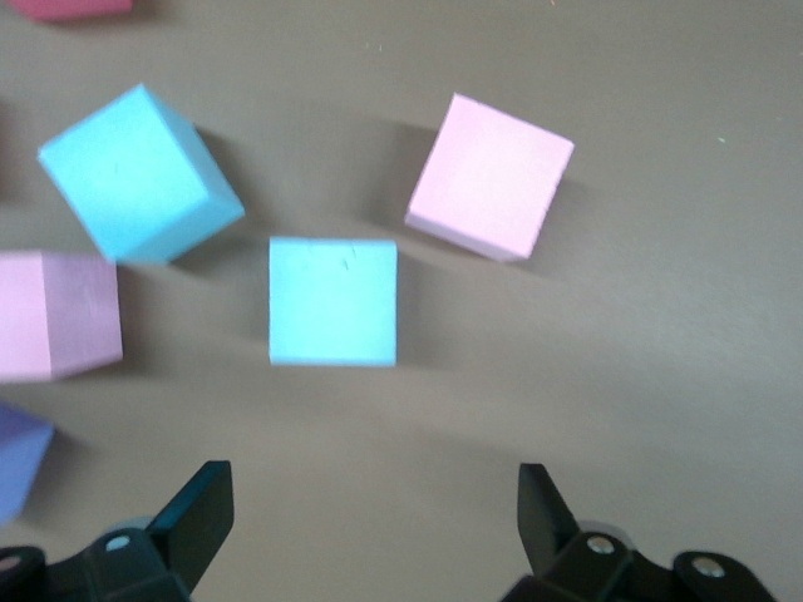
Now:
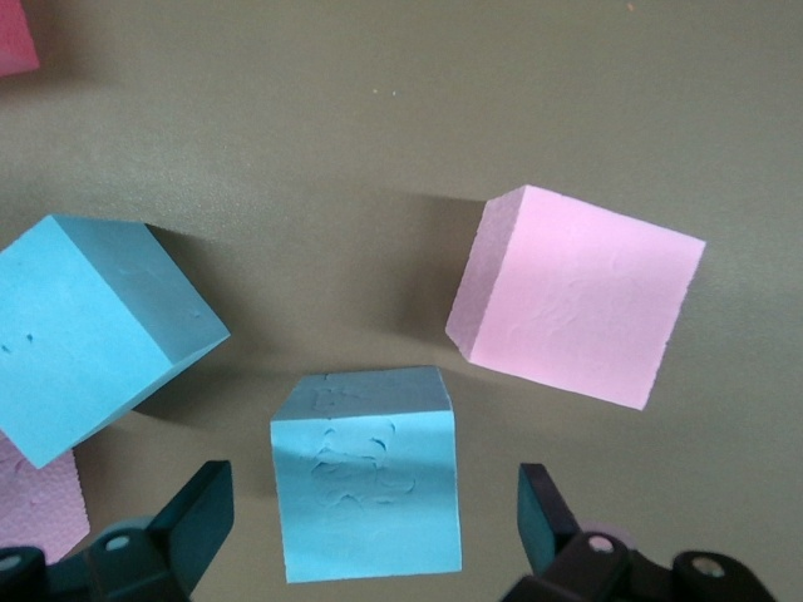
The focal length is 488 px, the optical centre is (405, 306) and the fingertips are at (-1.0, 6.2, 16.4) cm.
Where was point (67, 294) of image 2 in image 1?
[144, 140]
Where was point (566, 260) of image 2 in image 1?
[479, 147]
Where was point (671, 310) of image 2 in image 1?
[549, 186]
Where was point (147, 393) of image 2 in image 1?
[186, 239]
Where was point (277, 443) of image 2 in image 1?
[274, 256]
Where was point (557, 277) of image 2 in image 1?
[473, 159]
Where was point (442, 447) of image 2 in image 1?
[387, 270]
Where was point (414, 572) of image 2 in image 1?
[359, 359]
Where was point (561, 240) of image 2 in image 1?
[476, 133]
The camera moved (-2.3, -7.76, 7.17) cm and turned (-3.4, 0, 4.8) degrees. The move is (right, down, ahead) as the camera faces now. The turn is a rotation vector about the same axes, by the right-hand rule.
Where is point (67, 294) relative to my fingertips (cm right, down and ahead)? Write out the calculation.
In image 1: (144, 140)
Lens distortion: small
Corrected for the turn = (144, 140) rotated by (3.4, 0, -4.8) degrees = (124, 130)
Shift in y = 130 - 294 = -164 px
Pixels from centre = 130 - 306 = -176 px
Depth = (focal length * move down - pixels from centre * move ahead) / shift = (488 * (-7.76) - (-176) * 7.17) / (-164) = (-3786.88 - (-1261.92)) / (-164) = -2524.96 / (-164) = 15.4 cm
Right of the camera = (x - centre x) * depth / focal length = (67 - 405) * 15.4 / 488 = -10.7 cm
Down from the camera = (y - centre y) * depth / focal length = (294 - 306) * 15.4 / 488 = -0.4 cm
Offset = (right, down, depth) - fingertips = (-10.7, -0.4, 15.4) - (-1.0, 6.2, 16.4) = (-9.7, -6.6, -1.0) cm
Would closing now pinch that exact spot? no
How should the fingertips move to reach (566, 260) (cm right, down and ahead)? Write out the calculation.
In image 1: (479, 147)
Lens distortion: small
Corrected for the turn = (479, 147) rotated by (3.4, 0, -4.8) degrees = (466, 109)
Shift in y = 109 - 260 = -151 px
Pixels from centre = 109 - 306 = -197 px
Depth = (focal length * move down - pixels from centre * move ahead) / shift = (488 * (-7.76) - (-197) * 7.17) / (-151) = (-3786.88 - (-1412.49)) / (-151) = -2374.39 / (-151) = 15.7 cm
Right of the camera = (x - centre x) * depth / focal length = (566 - 405) * 15.7 / 488 = 5.2 cm
Down from the camera = (y - centre y) * depth / focal length = (260 - 306) * 15.7 / 488 = -1.5 cm
Offset = (right, down, depth) - fingertips = (5.2, -1.5, 15.7) - (-1.0, 6.2, 16.4) = (6.2, -7.7, -0.7) cm
Would closing now pinch that exact spot? no
